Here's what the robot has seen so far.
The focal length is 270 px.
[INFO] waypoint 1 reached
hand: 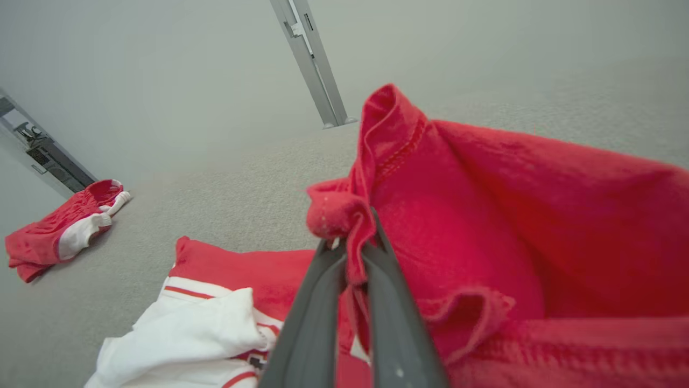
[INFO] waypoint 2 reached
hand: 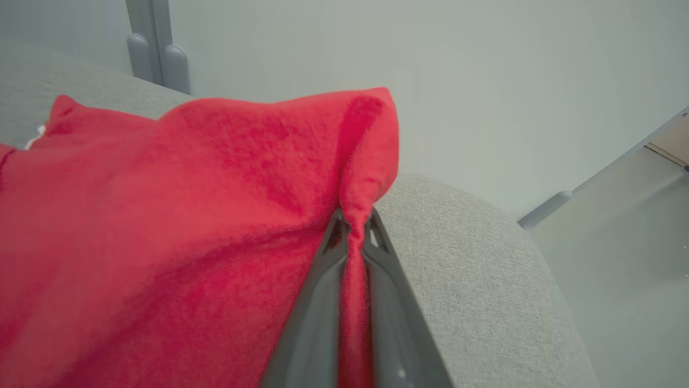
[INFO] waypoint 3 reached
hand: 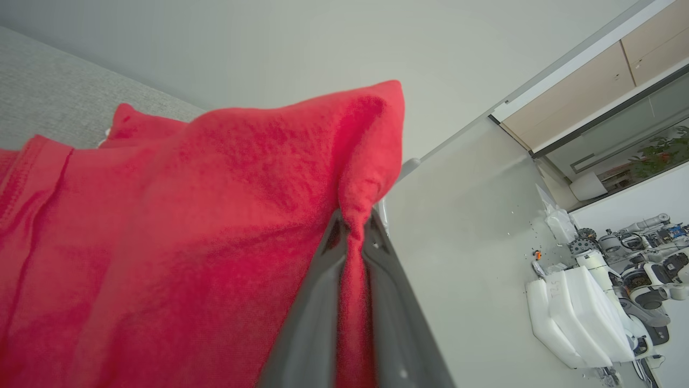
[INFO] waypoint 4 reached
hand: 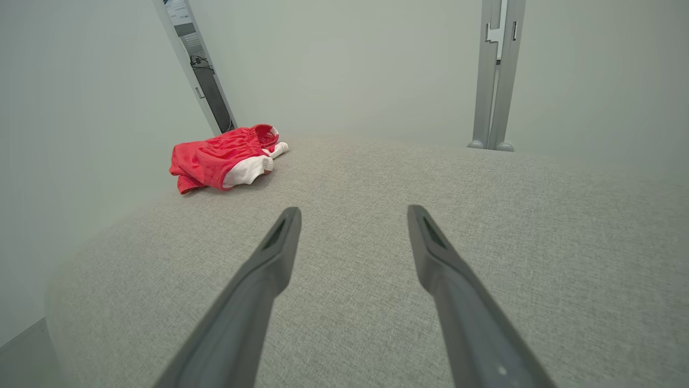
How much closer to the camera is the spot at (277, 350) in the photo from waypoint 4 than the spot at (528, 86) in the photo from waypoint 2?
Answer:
290 mm
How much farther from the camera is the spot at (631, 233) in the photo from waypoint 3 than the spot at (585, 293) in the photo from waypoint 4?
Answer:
2223 mm
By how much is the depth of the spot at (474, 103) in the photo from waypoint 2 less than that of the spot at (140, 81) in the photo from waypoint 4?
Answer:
210 mm
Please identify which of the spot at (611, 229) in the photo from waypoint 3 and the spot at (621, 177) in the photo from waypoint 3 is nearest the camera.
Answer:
The spot at (611, 229) in the photo from waypoint 3
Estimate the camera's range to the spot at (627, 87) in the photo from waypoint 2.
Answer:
465 mm
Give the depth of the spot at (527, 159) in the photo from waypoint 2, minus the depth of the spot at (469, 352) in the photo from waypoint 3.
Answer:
-451 mm
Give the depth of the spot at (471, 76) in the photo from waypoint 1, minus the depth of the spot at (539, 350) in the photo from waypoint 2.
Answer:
428 mm
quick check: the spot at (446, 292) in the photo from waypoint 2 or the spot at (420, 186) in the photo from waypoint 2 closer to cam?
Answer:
The spot at (446, 292) in the photo from waypoint 2
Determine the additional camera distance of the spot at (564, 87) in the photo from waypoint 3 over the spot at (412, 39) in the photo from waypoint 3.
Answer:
2377 mm
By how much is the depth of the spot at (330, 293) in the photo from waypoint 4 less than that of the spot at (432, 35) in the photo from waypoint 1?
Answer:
359 mm
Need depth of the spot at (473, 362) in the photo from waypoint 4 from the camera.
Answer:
57 mm
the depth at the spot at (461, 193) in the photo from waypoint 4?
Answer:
289 mm
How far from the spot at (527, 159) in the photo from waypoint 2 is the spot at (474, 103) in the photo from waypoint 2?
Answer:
215 mm
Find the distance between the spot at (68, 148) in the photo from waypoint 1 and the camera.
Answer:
924 mm
